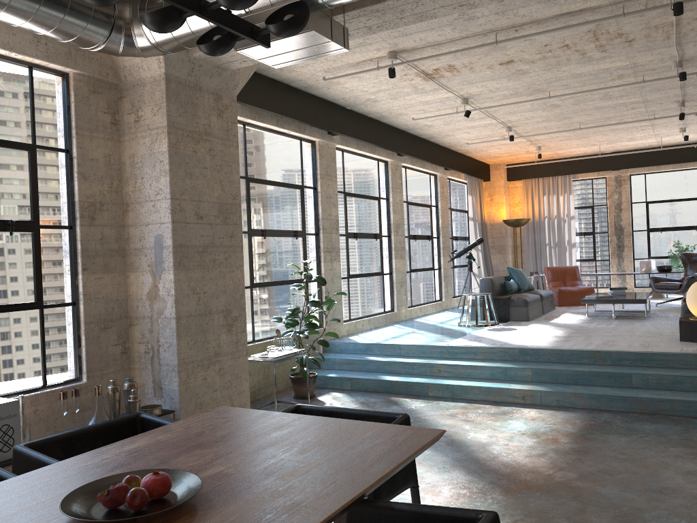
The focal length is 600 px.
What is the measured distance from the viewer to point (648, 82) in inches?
295

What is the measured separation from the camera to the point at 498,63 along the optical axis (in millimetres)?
6792

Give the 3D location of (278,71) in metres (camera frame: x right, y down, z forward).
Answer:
(-0.78, -2.12, 6.73)

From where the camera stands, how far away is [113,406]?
4.63 metres

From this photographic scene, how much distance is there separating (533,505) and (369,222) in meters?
6.30

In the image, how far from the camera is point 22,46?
4.50m

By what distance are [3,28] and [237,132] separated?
2.07m

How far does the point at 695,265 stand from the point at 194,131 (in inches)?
368

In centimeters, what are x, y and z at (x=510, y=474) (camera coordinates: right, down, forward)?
(111, 147, 414)

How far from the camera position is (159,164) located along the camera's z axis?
509 cm

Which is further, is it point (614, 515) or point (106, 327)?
point (106, 327)

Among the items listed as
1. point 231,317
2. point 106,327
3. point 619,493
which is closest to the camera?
point 619,493

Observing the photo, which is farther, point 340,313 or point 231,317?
point 340,313

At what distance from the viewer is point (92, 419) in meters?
4.45

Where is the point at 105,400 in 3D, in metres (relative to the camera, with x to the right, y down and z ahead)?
(-2.04, 1.17, 5.09)

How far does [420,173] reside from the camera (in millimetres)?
11403

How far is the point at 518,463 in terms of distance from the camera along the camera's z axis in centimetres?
437

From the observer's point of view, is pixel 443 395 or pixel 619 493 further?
pixel 443 395

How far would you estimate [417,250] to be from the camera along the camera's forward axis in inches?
439

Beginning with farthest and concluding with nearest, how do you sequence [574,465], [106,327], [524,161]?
[524,161] > [106,327] > [574,465]

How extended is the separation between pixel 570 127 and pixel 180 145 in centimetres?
761

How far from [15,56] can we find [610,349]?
6118mm

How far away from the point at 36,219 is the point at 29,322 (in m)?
0.79
